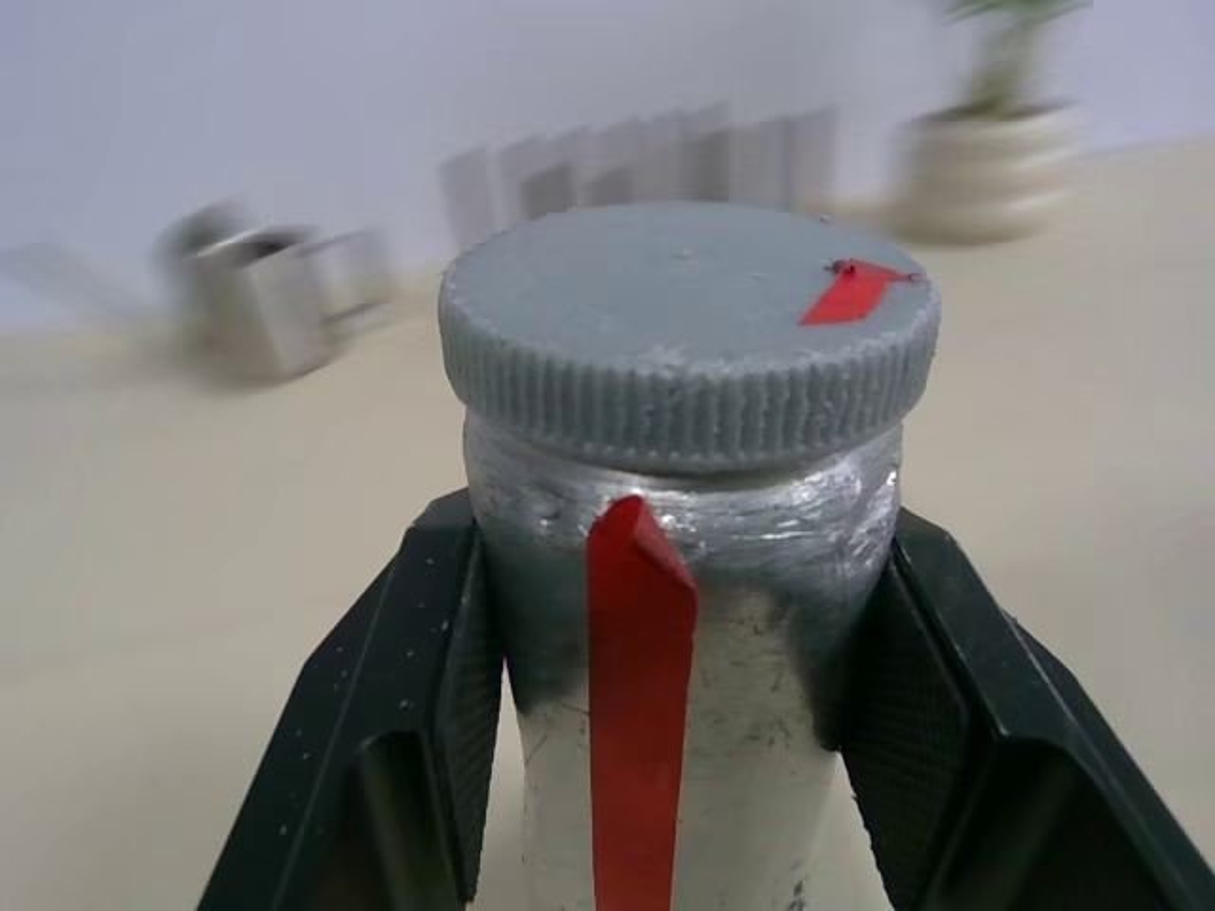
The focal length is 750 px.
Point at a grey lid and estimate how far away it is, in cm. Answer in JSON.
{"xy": [627, 336], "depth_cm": 6.1}
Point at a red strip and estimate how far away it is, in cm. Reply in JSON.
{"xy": [642, 593], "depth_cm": 6.2}
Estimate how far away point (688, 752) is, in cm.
7.1
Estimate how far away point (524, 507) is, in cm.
6.7
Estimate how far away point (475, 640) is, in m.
0.07
